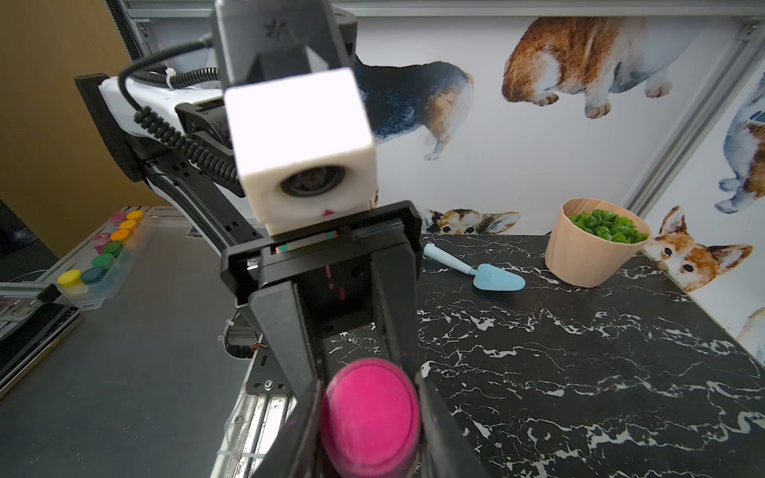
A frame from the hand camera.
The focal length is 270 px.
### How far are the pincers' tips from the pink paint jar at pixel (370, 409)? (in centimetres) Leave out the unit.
2.3

